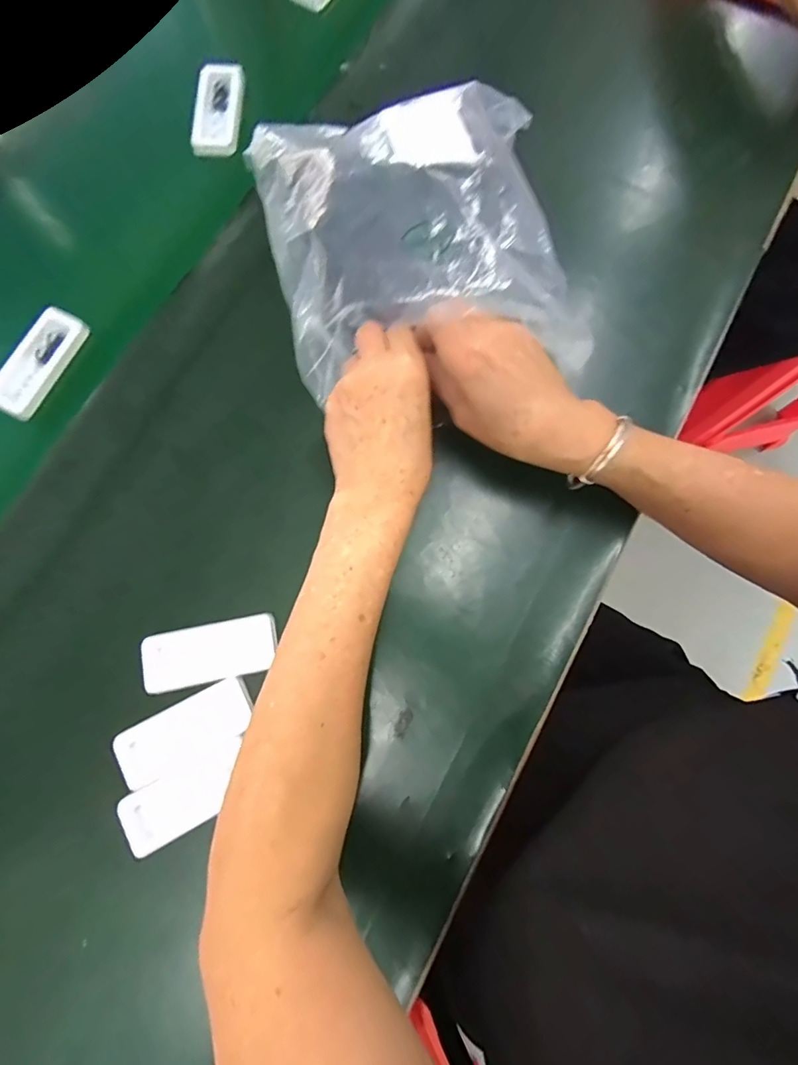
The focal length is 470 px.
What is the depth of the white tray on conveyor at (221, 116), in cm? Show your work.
Edge pixels: (223, 63), (212, 157)
Actual size ≈ 8.4 cm
Apparent size = √((223 − 212)² + (157 − 63)²) = 95 px
Depth = focal length × actual size / apparent size = 470 × 8.4 / 95 = 41.6 cm
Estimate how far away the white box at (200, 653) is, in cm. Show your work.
Edge pixels: (142, 667), (277, 640)
Actual size ≈ 9.2 cm
Apparent size = √((277 − 142)² + (667 − 640)²) = 138 px
Depth = focal length × actual size / apparent size = 470 × 9.2 / 138 = 31.3 cm
